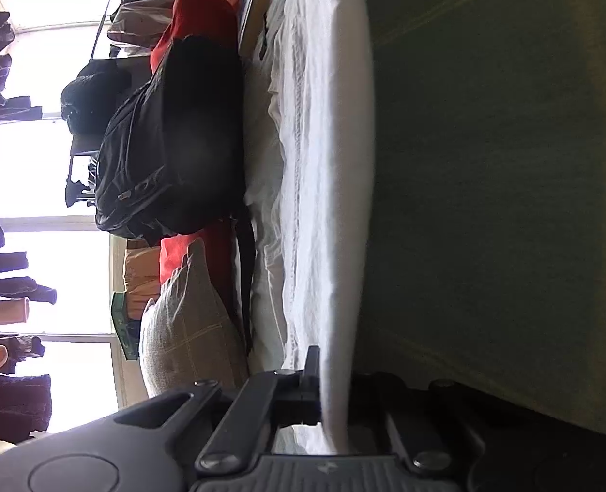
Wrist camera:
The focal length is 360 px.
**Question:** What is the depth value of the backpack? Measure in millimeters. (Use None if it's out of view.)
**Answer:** Approx. 489 mm.

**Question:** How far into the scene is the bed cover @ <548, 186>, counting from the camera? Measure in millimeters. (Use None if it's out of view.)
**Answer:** Approx. 80 mm.

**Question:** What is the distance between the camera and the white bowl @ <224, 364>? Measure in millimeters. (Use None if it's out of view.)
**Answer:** None

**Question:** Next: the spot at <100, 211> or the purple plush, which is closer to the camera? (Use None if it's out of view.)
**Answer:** None

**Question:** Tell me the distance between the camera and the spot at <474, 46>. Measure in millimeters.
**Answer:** Approx. 102 mm.

